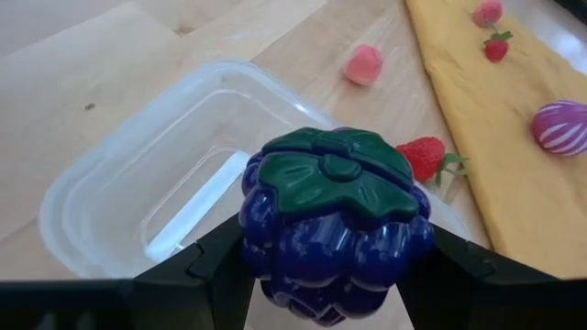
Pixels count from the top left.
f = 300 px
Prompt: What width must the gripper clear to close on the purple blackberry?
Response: 0.047 meters

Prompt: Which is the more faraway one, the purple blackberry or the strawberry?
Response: the strawberry

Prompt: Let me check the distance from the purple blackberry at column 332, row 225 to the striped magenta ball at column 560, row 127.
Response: 0.317 meters

